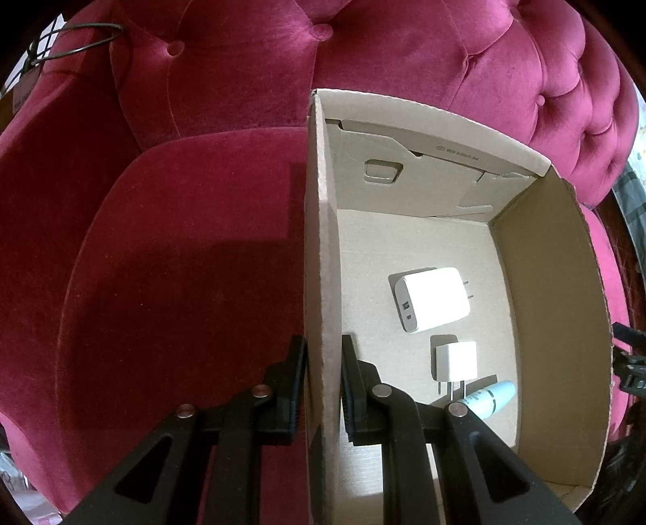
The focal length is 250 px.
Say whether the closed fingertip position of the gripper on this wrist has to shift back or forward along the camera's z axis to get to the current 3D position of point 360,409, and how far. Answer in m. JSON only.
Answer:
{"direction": "back", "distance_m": 0.059}

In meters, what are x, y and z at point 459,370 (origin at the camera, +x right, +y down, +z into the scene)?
(0.102, 0.065, 0.148)

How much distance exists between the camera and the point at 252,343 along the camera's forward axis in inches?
6.80

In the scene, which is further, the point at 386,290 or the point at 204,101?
the point at 204,101

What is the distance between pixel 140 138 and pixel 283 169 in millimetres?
254

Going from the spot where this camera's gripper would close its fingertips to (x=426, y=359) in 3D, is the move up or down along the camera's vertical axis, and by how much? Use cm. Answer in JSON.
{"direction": "down", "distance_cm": 2.9}

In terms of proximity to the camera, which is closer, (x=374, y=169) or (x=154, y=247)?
(x=374, y=169)

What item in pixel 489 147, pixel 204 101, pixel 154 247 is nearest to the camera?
pixel 489 147

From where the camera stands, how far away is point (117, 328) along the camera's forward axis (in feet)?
0.544

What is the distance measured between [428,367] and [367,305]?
0.234 ft

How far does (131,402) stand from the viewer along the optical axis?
143 mm

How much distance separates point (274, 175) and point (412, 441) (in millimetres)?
251

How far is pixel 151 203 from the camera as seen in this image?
22.1 cm

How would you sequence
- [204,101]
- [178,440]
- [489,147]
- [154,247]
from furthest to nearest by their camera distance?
[204,101]
[154,247]
[489,147]
[178,440]

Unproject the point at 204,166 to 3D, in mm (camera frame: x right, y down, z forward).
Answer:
(-128, -129, 245)

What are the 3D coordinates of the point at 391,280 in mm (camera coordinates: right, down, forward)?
(61, 2, 196)

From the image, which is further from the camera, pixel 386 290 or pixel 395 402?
pixel 386 290

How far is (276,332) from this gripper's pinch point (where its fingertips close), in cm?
5.5

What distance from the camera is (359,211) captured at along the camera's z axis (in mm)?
219

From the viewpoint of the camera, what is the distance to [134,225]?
0.685 ft

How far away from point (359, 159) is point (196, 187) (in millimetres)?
174

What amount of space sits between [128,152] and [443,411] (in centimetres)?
43.5

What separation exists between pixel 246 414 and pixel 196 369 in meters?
0.121

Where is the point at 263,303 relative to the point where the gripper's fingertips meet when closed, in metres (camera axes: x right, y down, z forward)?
(-0.040, -0.016, 0.055)

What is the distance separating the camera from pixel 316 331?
8.1cm

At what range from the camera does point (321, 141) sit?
0.100m

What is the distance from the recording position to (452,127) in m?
0.126
